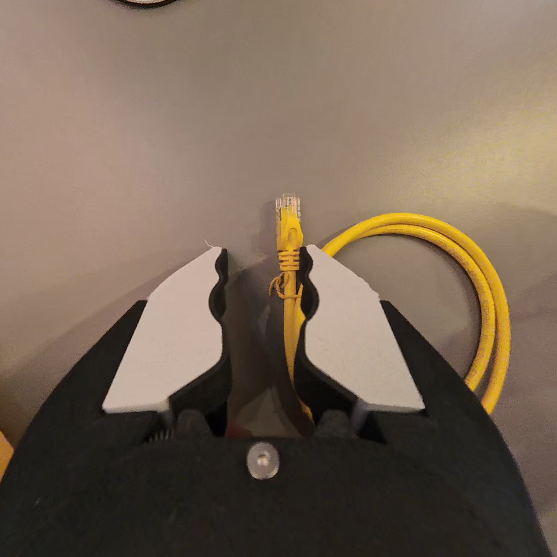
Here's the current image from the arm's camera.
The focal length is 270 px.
**Question:** Please report the distance between the lens and the spot at pixel <505, 30>. Reply in plain English.
**Answer:** Somewhere near 16.5cm.

**Question:** Let me know the depth of the spot at pixel <184, 35>. Reply in plain English.
**Answer:** 13.5cm or so.

**Question:** How far do you reckon the spot at pixel <505, 30> is from the spot at pixel <131, 396>? Reply in plain English.
**Answer:** I'd say 26.3cm.

**Question:** Say which is more distant from the camera: the spot at pixel <435, 498> or the spot at pixel <407, 68>. Reply in plain English.
**Answer:** The spot at pixel <407, 68> sits farther back.

**Question:** the spot at pixel <131, 396> further from lens than the spot at pixel <548, 60>
**Answer:** no

**Question:** what's the real distance the spot at pixel <44, 19> to the spot at pixel <435, 498>
Reply in plain English.
**Answer:** About 22.8cm apart.

